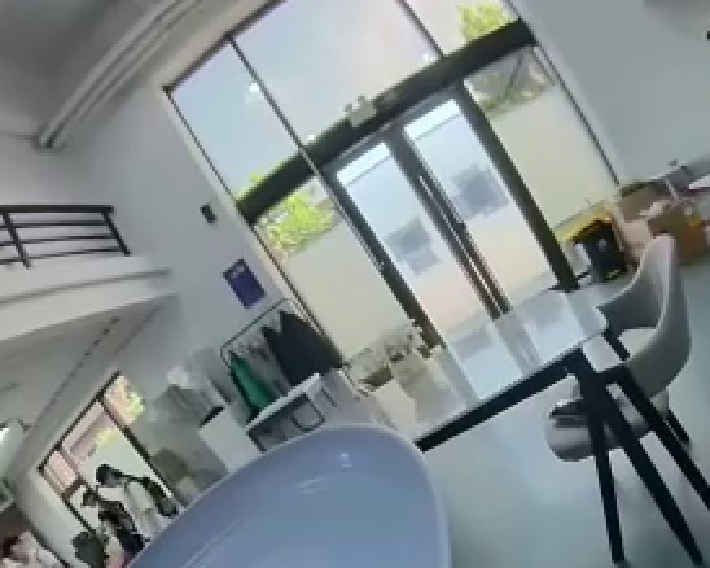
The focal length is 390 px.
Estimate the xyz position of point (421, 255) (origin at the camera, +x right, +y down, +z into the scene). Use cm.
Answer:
(66.3, -30.3, 405.1)

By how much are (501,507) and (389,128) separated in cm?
368.3

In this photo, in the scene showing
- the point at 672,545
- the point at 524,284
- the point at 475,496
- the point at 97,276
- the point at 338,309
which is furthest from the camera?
the point at 338,309

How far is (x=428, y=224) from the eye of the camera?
4.014 m

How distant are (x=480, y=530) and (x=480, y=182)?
3.355 meters

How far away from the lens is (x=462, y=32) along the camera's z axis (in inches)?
152.16

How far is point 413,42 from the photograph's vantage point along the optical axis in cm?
396.9

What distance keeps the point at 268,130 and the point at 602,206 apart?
3501mm

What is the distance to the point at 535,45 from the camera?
368.3cm

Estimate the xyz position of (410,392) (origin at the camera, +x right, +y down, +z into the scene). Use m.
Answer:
(0.164, 0.329, 1.156)

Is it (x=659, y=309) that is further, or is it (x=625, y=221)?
(x=625, y=221)

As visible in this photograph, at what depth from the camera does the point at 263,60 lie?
4304mm

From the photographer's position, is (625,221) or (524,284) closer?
(625,221)

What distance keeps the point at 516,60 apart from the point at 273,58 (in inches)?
99.55

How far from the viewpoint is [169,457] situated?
4.100 m

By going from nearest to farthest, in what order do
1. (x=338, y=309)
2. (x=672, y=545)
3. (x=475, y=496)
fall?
(x=672, y=545) → (x=475, y=496) → (x=338, y=309)

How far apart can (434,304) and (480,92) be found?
7.424ft

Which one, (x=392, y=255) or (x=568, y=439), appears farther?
(x=392, y=255)

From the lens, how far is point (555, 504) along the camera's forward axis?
1175 mm

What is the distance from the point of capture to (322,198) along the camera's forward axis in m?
4.277

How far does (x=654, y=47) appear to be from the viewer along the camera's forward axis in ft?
10.052

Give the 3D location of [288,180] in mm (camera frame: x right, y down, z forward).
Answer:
(-701, -1089, 4296)

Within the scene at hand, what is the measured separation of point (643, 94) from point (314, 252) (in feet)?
12.095
